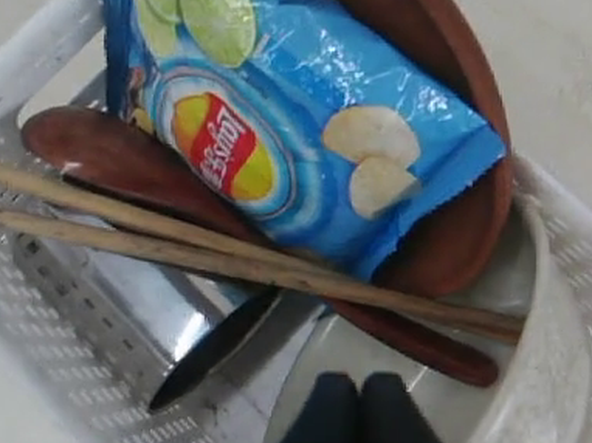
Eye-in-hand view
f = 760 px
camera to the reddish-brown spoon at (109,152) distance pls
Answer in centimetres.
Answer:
The camera is 25.8 centimetres from the reddish-brown spoon at (109,152).
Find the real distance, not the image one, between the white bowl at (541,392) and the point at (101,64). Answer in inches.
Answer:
About 9.4 inches apart.
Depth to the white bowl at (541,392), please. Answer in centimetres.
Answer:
The depth is 18.7 centimetres.
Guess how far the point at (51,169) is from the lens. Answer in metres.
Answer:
Somewhere near 0.262 metres.
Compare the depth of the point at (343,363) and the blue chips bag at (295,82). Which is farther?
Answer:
That would be the point at (343,363).
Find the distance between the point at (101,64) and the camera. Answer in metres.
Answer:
It's 0.342 metres away.
